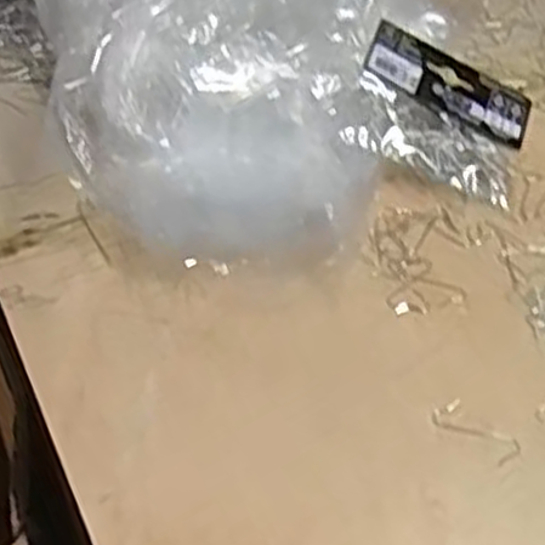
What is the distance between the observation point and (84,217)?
0.470 metres

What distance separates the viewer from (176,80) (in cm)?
49.5

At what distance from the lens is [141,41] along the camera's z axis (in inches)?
19.47

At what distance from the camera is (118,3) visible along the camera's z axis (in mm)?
480

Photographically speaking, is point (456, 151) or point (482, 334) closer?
point (482, 334)

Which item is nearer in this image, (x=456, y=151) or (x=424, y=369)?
(x=424, y=369)

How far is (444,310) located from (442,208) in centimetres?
6.6

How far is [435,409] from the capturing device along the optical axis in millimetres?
390

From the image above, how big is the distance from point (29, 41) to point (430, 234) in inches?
10.90

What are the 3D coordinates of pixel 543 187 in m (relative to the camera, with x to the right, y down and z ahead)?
(0.141, -0.044, 0.492)

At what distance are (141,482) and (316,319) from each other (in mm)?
105

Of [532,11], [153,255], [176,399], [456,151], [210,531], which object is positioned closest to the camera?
[210,531]

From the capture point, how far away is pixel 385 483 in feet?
1.191

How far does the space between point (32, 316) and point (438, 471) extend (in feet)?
0.615

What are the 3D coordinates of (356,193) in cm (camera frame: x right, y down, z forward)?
(4.1, -3.9, 46.9)

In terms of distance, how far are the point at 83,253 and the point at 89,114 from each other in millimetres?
80

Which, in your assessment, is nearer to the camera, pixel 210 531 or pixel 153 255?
pixel 210 531

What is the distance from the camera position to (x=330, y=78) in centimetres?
50.7

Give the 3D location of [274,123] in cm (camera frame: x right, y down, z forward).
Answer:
(0.1, -8.0, 50.8)

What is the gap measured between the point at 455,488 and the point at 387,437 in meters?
0.033

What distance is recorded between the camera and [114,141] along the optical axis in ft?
1.589

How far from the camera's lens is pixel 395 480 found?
0.365m

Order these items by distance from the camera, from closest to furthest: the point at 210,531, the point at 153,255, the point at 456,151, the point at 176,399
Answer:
1. the point at 210,531
2. the point at 176,399
3. the point at 153,255
4. the point at 456,151
